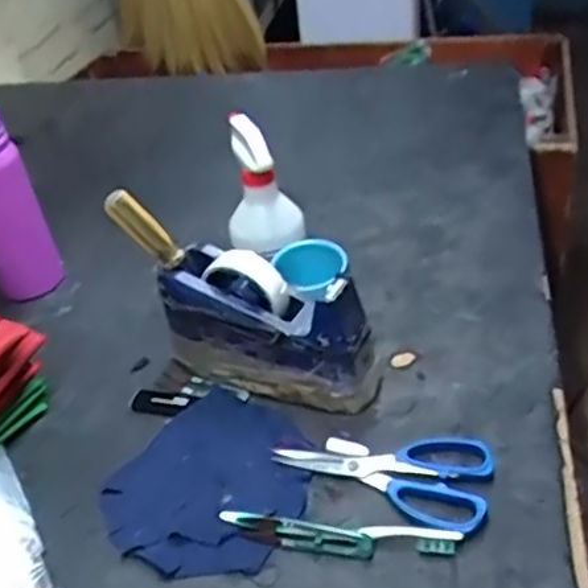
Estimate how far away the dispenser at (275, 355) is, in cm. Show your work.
Endpoints: (161, 301), (374, 351)
Actual span ≈ 20.1 cm
Apparent span = √((374 - 161)² + (351 - 301)²) = 219 px
Focal length ≈ 740 px
Distance from the camera = focal length × actual span / apparent span = 740 × 20.1 / 219 = 67.9 cm
